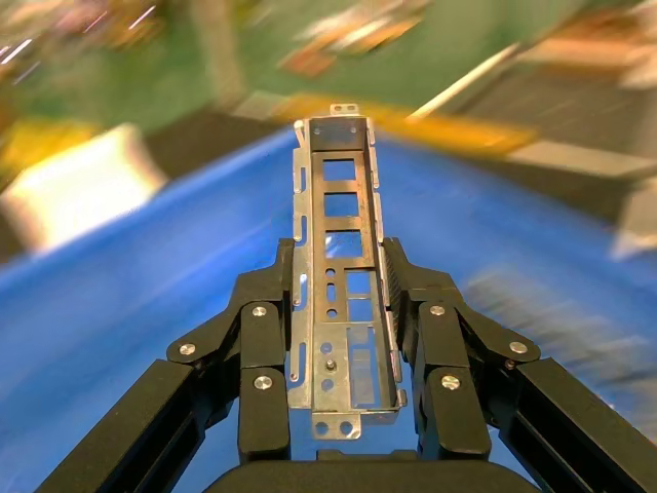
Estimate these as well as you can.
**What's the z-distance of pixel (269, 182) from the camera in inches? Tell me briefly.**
Relative to the camera, pixel (269, 182) sits at a depth of 14.7 inches.

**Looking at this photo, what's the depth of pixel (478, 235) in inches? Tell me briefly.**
The distance between the lens and pixel (478, 235) is 12.7 inches.

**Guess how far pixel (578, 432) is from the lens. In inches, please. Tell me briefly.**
Pixel (578, 432) appears at a camera distance of 3.4 inches.

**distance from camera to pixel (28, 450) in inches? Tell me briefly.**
Pixel (28, 450) sits 9.5 inches from the camera.

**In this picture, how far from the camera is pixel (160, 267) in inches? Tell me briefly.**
Along the camera's viewing axis, pixel (160, 267) is 13.2 inches out.

